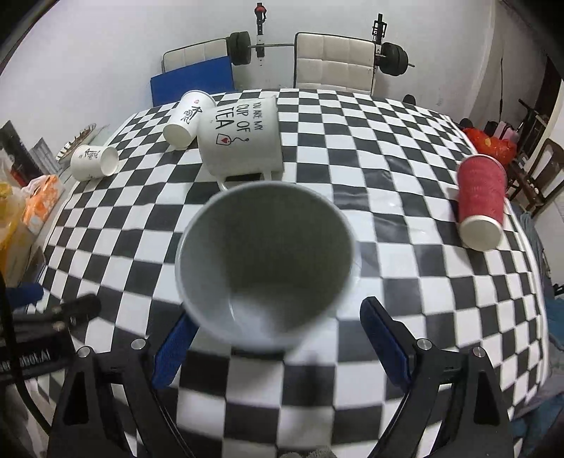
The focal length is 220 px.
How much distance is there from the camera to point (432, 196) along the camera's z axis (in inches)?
9.77

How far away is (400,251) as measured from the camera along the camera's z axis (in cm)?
20.8

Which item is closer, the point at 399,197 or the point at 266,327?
the point at 266,327

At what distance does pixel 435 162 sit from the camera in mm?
291

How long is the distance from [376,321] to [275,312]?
9.7 centimetres

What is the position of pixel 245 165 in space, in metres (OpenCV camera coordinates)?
(-0.038, -0.079, 0.223)

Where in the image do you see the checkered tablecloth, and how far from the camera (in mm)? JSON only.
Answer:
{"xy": [405, 299], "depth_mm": 180}

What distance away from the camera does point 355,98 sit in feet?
1.36

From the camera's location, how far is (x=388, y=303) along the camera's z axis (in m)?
0.18

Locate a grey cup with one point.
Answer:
[264, 268]

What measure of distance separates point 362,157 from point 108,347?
404 millimetres

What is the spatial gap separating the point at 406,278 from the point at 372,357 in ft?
0.28

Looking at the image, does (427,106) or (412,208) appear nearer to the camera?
(412,208)

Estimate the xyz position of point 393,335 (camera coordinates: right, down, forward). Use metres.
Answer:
(0.048, 0.041, 0.079)

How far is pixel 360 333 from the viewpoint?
6.60 inches

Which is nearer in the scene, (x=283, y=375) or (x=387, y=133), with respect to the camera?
(x=283, y=375)

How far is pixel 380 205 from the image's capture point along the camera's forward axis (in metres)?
0.24

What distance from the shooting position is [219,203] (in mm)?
115

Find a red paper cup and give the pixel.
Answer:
(481, 201)

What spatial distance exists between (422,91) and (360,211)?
2.66m
